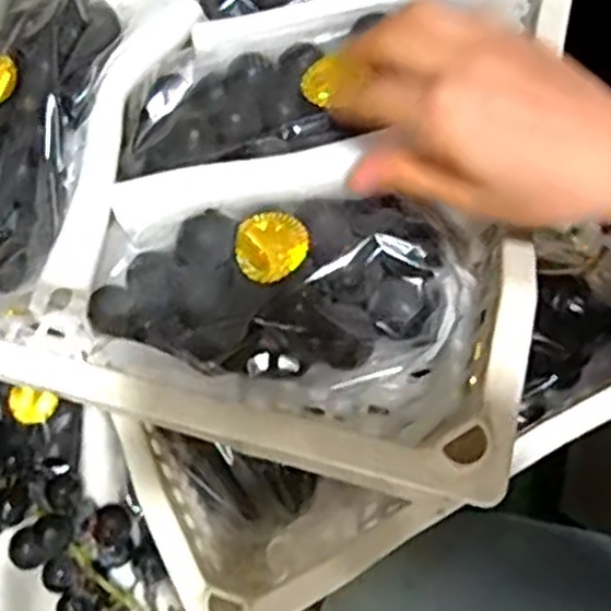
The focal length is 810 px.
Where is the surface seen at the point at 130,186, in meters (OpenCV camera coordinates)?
(-0.093, -0.064, 0.425)

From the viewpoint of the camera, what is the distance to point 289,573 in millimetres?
483

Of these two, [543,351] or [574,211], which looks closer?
[574,211]

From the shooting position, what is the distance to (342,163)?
413mm

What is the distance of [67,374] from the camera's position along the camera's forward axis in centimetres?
37.2

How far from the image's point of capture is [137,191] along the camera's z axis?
42.5 cm

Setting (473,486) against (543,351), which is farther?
(543,351)

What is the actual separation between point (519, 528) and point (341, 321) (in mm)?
199

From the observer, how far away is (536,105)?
0.315 metres

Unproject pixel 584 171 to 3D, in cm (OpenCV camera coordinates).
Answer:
(10.7, -5.3, 31.5)

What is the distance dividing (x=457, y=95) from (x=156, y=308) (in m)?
0.192

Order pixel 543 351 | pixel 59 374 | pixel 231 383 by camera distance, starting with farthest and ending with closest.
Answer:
pixel 543 351, pixel 231 383, pixel 59 374

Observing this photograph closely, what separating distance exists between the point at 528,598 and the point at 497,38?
0.304 metres

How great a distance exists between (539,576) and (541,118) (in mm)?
280

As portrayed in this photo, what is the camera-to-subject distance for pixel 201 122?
429mm

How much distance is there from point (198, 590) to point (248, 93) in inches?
10.42

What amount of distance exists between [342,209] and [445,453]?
138 mm

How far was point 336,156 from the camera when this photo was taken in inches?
16.32

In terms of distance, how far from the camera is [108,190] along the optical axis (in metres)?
0.426

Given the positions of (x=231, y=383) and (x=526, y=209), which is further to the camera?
(x=231, y=383)

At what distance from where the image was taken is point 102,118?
43.9 cm

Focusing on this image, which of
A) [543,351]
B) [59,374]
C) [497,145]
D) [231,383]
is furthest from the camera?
[543,351]

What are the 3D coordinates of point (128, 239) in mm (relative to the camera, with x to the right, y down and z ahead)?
(-96, -36, 436)
